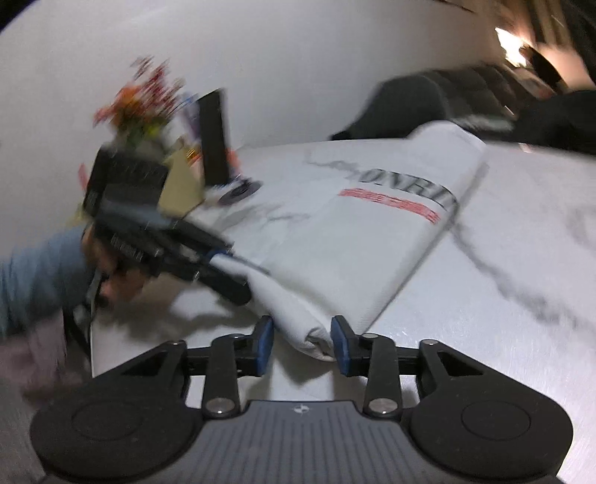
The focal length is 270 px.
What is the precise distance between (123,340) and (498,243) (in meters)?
0.368

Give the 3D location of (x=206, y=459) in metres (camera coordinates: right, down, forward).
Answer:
(-0.018, 0.039, 0.040)

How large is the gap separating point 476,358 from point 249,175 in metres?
0.547

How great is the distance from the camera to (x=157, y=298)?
0.292 m

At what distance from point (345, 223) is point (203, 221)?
300mm

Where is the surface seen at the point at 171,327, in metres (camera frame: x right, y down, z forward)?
(-0.124, 0.068, 0.239)

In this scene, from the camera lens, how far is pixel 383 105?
3.354 feet

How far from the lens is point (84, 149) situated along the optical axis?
2.000 ft

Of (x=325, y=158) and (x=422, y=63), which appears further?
(x=422, y=63)

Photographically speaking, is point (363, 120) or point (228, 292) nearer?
point (228, 292)

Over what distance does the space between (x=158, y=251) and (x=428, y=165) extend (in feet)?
0.867

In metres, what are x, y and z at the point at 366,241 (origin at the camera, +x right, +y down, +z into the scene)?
(0.049, -0.011, 0.202)

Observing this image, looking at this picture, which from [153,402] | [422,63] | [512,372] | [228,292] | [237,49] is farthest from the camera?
[422,63]

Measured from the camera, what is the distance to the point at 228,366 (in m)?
0.075

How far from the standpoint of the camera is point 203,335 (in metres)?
0.216

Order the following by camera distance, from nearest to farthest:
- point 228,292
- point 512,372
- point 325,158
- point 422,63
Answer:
point 512,372 < point 228,292 < point 325,158 < point 422,63

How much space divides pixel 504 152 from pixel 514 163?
0.041 meters

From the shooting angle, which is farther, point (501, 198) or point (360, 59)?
point (360, 59)

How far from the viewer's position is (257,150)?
2.577ft

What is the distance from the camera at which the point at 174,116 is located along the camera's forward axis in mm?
731

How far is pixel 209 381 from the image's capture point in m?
0.065

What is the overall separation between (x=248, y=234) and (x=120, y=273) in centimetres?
16.4

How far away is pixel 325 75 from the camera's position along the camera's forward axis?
1.024 meters
